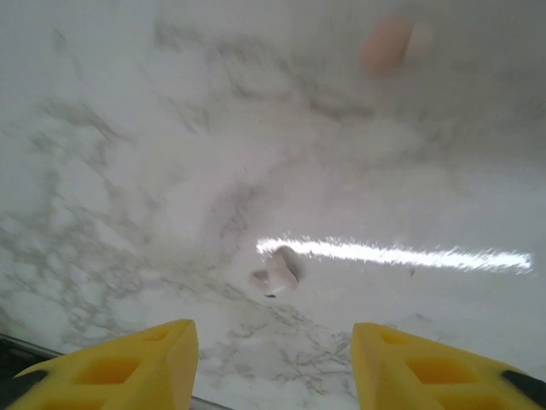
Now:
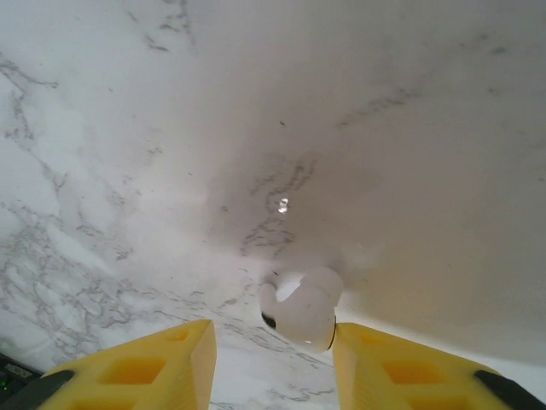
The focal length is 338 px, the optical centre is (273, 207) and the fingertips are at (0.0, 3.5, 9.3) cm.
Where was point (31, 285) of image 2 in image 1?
[66, 268]
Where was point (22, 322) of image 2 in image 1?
[44, 302]
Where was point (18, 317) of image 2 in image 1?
[42, 298]
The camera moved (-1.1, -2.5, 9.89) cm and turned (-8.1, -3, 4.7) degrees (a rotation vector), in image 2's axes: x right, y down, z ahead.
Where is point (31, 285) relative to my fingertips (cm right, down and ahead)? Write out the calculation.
In image 1: (66, 268)
Lens distortion: small
With the camera's turn undone = (66, 268) rotated by (8.1, 3, -4.7) degrees = (97, 234)
Shift in x = 97 - 31 = 66 px
Pixels from centre = 97 - 273 = -176 px
Depth = (focal length * move right - pixels from centre * move ahead) / shift = (338 * (-1.1) - (-176) * 9.89) / 66 = (-371.8 - (-1740.64)) / 66 = 1368.84 / 66 = 20.7 cm
Right of the camera = (x - centre x) * depth / focal length = (31 - 273) * 20.7 / 338 = -14.8 cm
Down from the camera = (y - centre y) * depth / focal length = (285 - 207) * 20.7 / 338 = 4.8 cm
Offset = (right, down, depth) - fingertips = (-14.8, 4.8, 20.7) - (0.0, 3.5, 9.3) = (-14.8, 1.3, 11.4) cm
Is that point where the fingertips would close? no
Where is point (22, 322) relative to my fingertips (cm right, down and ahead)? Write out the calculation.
In image 1: (44, 302)
Lens distortion: small
With the camera's turn undone = (44, 302) rotated by (8.1, 3, -4.7) degrees = (82, 266)
Shift in x = 82 - 22 = 60 px
Pixels from centre = 82 - 273 = -191 px
Depth = (focal length * move right - pixels from centre * move ahead) / shift = (338 * (-1.1) - (-191) * 9.89) / 60 = (-371.8 - (-1888.99)) / 60 = 1517.19 / 60 = 25.3 cm
Right of the camera ≈ -19.0 cm
Down from the camera ≈ 8.7 cm
Offset = (right, down, depth) - fingertips = (-19.0, 8.7, 25.3) - (0.0, 3.5, 9.3) = (-19.0, 5.2, 16.0) cm
Is that point where the fingertips would close? no
